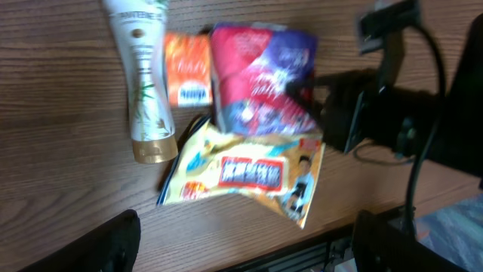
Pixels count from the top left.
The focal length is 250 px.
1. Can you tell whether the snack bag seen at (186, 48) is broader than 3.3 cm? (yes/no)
Yes
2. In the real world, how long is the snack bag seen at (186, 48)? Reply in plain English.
around 7.5 cm
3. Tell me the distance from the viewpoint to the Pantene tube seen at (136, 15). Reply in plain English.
It's about 22.1 cm away.
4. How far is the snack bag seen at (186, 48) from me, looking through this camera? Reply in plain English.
Looks like 25.8 cm.
